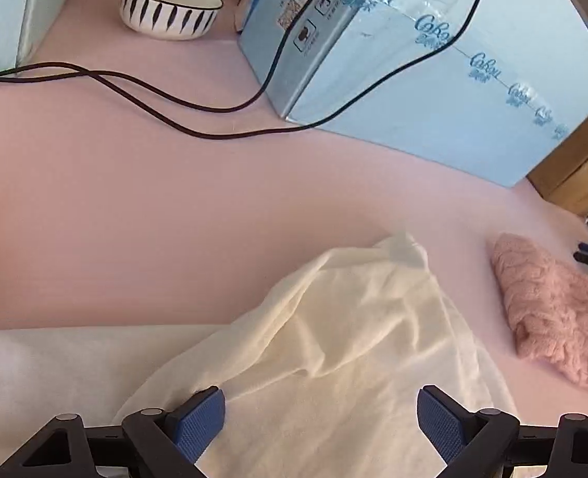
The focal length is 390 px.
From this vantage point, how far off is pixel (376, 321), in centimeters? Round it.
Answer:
I'd say 20cm.
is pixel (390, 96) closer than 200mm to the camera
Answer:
nope
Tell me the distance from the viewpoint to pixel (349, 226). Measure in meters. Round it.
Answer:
Somewhere near 0.29m.
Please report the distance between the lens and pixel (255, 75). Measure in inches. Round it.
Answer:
Around 15in.
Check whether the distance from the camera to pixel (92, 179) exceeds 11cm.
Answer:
yep
